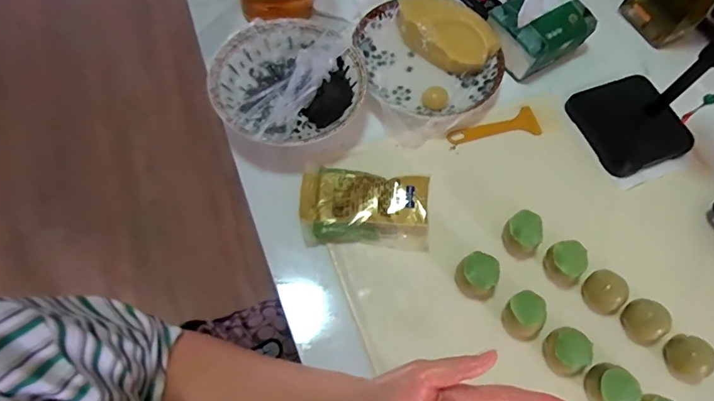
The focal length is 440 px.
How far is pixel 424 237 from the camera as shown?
0.476 meters

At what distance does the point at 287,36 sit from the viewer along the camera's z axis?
52.1 centimetres

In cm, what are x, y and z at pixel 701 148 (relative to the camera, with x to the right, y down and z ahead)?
(42.5, -6.5, 54.1)

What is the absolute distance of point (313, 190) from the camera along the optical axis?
0.486 metres

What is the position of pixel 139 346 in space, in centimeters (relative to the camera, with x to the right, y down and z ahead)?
(-17.8, 12.0, 36.3)

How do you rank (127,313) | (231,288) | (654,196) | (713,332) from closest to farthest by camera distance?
(127,313) < (713,332) < (654,196) < (231,288)

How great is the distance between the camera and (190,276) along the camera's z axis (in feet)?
4.384

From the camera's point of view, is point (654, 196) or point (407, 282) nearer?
point (407, 282)

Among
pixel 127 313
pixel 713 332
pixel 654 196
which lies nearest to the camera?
pixel 127 313

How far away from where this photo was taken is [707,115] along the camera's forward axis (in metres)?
0.559

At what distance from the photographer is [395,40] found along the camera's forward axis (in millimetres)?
583

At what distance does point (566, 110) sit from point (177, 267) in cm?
116.6

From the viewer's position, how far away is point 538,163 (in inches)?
21.12

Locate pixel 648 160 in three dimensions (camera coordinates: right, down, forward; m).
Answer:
(0.349, -0.048, 0.525)

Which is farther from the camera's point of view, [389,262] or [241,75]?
[241,75]

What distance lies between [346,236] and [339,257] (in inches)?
0.92

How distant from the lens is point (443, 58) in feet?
1.780

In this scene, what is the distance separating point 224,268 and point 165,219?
24.2 cm

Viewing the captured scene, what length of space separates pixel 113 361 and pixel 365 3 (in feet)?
1.607

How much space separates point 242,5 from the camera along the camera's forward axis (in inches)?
23.07

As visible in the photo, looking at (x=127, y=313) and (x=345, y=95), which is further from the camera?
(x=345, y=95)

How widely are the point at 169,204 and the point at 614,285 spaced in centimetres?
125.8

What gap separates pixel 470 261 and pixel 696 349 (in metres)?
0.230
